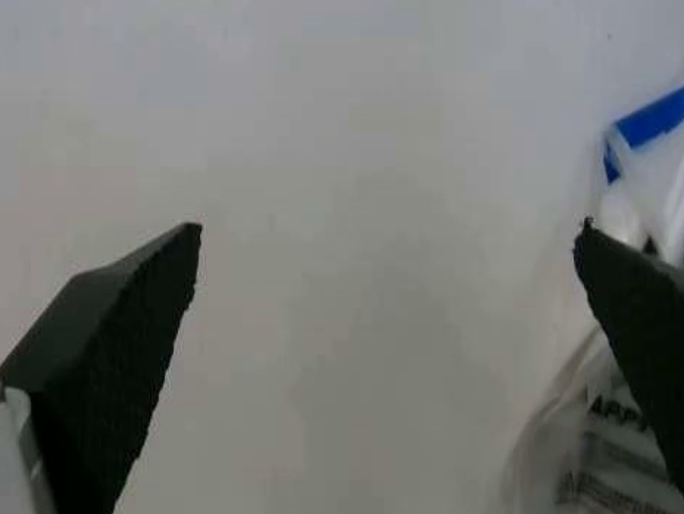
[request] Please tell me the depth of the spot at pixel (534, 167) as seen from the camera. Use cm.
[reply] 41.1 cm
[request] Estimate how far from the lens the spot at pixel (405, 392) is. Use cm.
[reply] 47.8 cm
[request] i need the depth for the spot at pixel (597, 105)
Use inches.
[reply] 15.4 in
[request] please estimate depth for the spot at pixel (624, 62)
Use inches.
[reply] 15.1 in
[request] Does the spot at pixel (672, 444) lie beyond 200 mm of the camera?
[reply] No
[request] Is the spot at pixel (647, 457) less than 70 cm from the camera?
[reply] Yes
